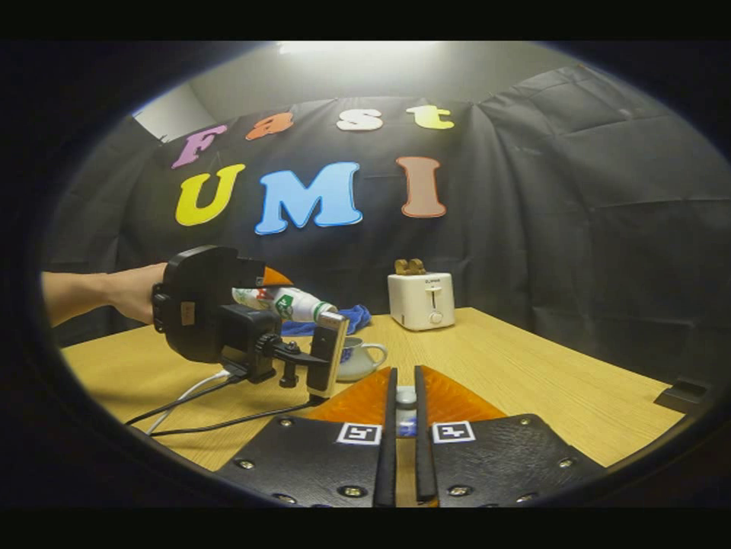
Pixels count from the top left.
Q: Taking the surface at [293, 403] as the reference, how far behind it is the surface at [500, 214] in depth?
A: 455 mm
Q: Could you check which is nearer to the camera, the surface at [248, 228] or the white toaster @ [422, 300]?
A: the white toaster @ [422, 300]
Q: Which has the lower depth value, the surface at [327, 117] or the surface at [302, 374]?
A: the surface at [302, 374]
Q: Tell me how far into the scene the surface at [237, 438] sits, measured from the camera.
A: 164 mm
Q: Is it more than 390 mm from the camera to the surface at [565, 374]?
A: no
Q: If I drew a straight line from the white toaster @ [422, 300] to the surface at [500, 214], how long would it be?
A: 471 mm
